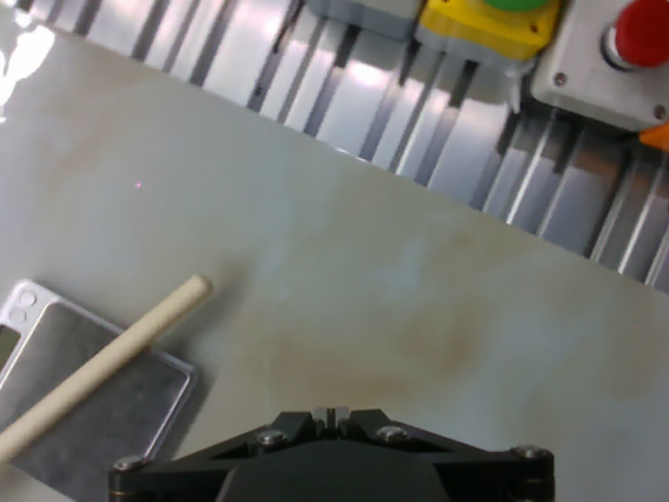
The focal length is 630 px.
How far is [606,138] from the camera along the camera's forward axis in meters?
0.41

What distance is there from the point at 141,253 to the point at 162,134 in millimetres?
77

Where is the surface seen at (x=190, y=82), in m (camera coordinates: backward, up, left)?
(-0.408, 0.109, 0.093)

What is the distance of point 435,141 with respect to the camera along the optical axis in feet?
1.35

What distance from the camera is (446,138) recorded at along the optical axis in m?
0.41

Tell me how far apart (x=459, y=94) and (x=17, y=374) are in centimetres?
32.8

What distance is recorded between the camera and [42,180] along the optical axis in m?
0.40

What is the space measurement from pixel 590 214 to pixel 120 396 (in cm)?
32.0

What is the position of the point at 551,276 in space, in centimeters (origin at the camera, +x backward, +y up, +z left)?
(-40.9, -1.7, -14.1)

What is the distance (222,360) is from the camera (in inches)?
15.89

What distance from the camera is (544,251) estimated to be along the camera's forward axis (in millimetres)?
409

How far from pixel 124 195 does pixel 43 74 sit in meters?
0.09

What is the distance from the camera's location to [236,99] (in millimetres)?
409

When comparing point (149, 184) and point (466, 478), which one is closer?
point (466, 478)

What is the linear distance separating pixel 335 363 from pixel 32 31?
0.29 meters

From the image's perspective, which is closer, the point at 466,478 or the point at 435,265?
the point at 466,478

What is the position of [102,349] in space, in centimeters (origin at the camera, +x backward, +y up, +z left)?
(-38.6, -6.0, 14.1)

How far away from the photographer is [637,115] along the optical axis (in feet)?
1.14

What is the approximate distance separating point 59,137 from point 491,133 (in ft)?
0.91

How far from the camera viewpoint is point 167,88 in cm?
40.5
